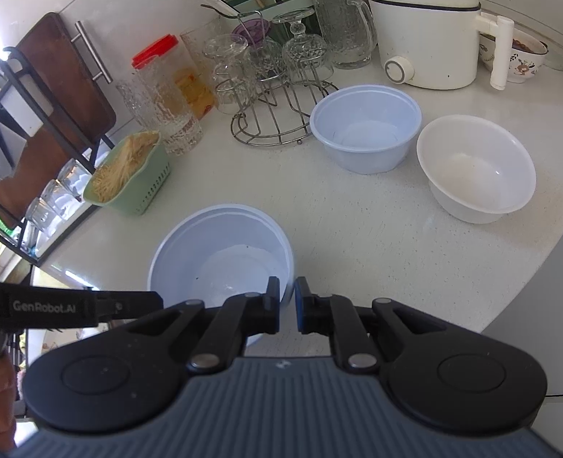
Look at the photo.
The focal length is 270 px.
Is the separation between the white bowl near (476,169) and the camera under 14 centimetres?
no
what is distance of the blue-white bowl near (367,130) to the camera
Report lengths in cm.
Depth: 30.0 centimetres.
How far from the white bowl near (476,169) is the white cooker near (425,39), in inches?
I'd say 7.2 inches.
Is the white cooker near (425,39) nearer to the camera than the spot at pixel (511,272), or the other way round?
The spot at pixel (511,272) is nearer.
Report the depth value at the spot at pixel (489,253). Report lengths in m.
Depth: 0.180 metres.
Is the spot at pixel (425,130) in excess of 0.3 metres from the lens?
no
